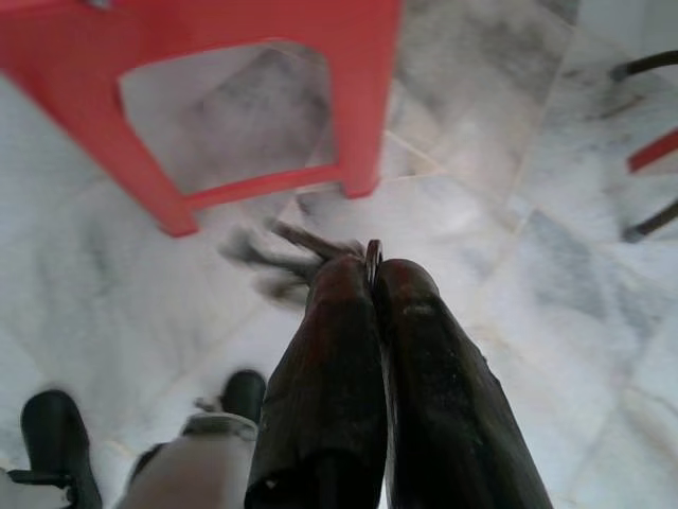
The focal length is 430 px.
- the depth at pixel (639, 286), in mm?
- 678 mm.
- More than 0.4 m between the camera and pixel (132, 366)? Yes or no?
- Yes.
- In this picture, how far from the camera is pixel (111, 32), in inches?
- 9.1 in.
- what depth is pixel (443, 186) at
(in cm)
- 68.0 cm.
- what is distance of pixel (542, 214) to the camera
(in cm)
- 68.4 cm.
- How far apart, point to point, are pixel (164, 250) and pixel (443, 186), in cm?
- 44.4 cm.
